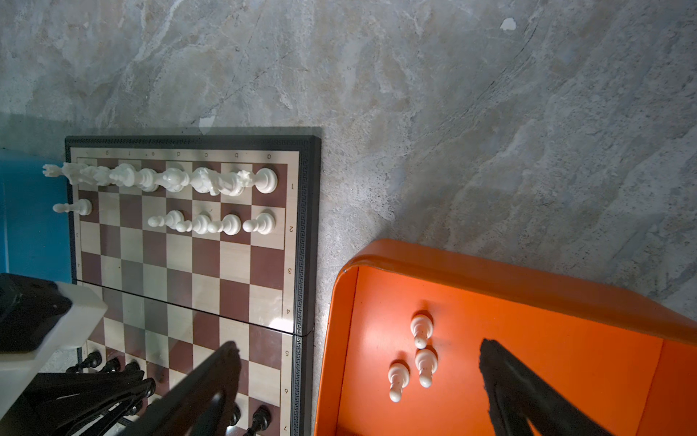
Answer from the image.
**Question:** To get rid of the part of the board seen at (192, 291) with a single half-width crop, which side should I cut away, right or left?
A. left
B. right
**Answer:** A.

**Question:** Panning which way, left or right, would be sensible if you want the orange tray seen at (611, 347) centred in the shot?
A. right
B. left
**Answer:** A.

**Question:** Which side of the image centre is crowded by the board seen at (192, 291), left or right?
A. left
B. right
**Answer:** A.

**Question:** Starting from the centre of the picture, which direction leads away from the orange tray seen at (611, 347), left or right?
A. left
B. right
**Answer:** A.

